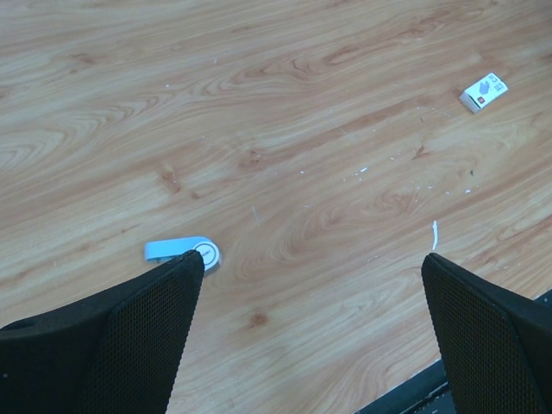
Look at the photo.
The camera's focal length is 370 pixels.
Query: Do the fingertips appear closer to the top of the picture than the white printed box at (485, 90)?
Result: No.
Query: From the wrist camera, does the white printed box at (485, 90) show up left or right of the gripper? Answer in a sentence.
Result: Compared with the jaws, the white printed box at (485, 90) is off to the right.
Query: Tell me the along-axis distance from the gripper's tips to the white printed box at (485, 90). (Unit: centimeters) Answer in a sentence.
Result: In the gripper's forward direction, the gap from the tips to the white printed box at (485, 90) measures 33.5 cm.
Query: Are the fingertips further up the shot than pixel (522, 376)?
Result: Yes.
